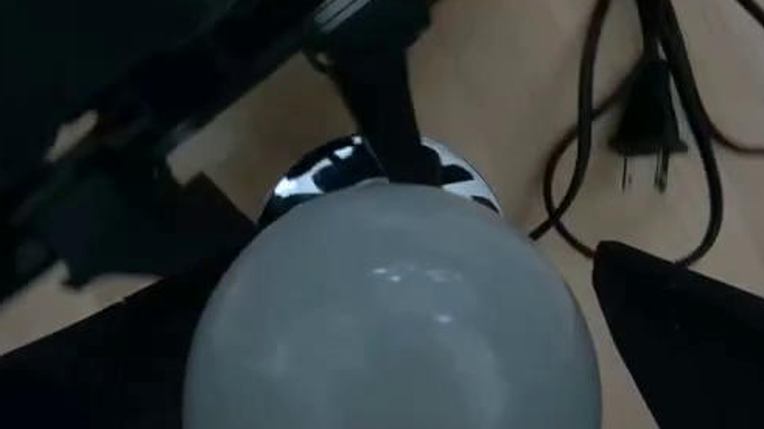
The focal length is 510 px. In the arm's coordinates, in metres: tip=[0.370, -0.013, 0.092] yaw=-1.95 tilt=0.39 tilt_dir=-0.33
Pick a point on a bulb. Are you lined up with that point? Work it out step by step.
Bulb: pixel (392, 320)
Going straight down, the gripper lands at: (429, 253)
Offset right in the picture ≈ -0.007 m
Offset up in the picture ≈ -0.003 m
Picture right, in the arm's axes = (cos(yaw), sin(yaw)) = (cos(-1.95), sin(-1.95)) = (-0.370, -0.929)
Picture up, in the arm's axes = (-sin(yaw), cos(yaw)) = (0.929, -0.370)
Move = offset right × picture right + offset up × picture up = -0.007 × (-0.370, -0.929) + (-0.003) × (0.929, -0.370) = (0.000, 0.008) m
Goal = tip + move = (0.370, -0.013) + (0.000, 0.008) = (0.370, -0.005) m
Length of the move = √(0.000² + 0.008²) = 0.008 m
Lined up (within 0.02 m)? 0.008 < 0.02, so yes
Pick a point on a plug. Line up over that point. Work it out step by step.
Plug: pixel (657, 149)
Going straight down, the gripper lands at: (429, 253)
Offset right in the picture ≈ 0.098 m
Offset up in the picture ≈ 0.028 m
Picture right, in the arm's axes = (cos(yaw), sin(yaw)) = (cos(-1.95), sin(-1.95)) = (-0.370, -0.929)
Picture up, in the arm's axes = (-sin(yaw), cos(yaw)) = (0.929, -0.370)
Move = offset right × picture right + offset up × picture up = 0.098 × (-0.370, -0.929) + 0.028 × (0.929, -0.370) = (-0.010, -0.101) m
Goal = tip + move = (0.370, -0.013) + (-0.010, -0.101) = (0.360, -0.114) m
Length of the move = √((-0.010)² + (-0.101)²) = 0.101 m
Lined up before the move (within 0.02 m)? 0.101 ≥ 0.02, so no
